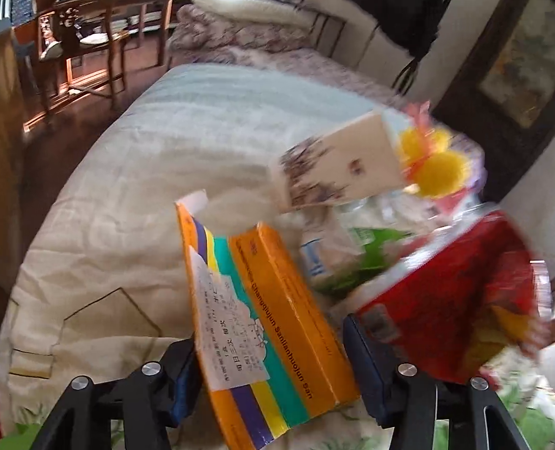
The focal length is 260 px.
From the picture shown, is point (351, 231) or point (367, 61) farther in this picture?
point (367, 61)

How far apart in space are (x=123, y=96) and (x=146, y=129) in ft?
4.837

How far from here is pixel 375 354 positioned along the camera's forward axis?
78mm

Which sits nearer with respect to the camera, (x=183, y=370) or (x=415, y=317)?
(x=183, y=370)

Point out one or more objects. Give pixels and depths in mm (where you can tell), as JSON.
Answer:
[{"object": "bed", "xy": [132, 177], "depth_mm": 163}, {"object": "orange medicine box", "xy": [280, 337]}]

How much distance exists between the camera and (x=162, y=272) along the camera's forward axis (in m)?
0.123

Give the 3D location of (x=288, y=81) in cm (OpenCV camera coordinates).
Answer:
(1.6, -21.1, 33.8)

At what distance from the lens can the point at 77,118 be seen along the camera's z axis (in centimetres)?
102.8

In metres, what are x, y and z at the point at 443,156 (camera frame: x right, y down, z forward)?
(0.098, -0.043, 0.128)

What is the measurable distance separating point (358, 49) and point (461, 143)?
1011mm

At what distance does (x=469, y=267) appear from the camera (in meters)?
0.092

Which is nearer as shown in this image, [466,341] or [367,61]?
[466,341]

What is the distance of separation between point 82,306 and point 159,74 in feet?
6.302

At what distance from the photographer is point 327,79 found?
1110 mm

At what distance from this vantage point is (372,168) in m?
0.130

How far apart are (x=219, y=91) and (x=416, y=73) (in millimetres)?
1451

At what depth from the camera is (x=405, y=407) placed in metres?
0.051

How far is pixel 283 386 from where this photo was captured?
0.086 meters
